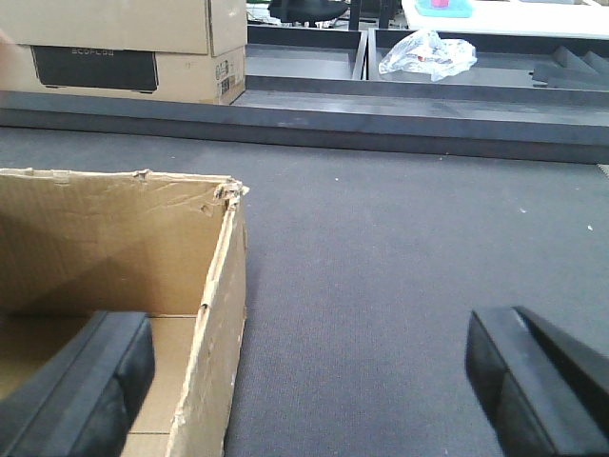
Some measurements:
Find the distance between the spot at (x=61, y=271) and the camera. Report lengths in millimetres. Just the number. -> 504
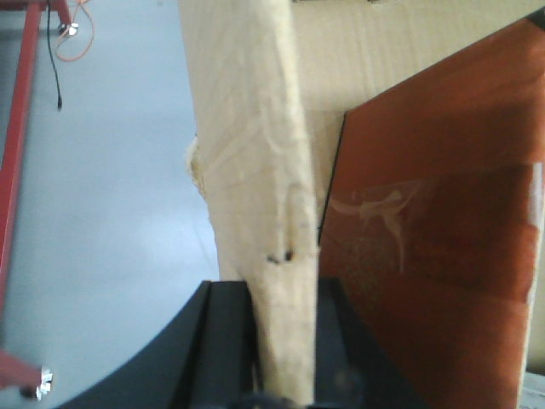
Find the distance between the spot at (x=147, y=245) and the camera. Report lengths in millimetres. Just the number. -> 1042
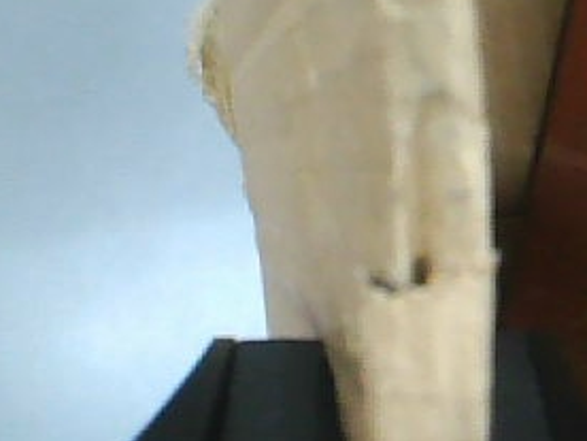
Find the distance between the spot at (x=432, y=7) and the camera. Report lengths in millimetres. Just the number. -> 86
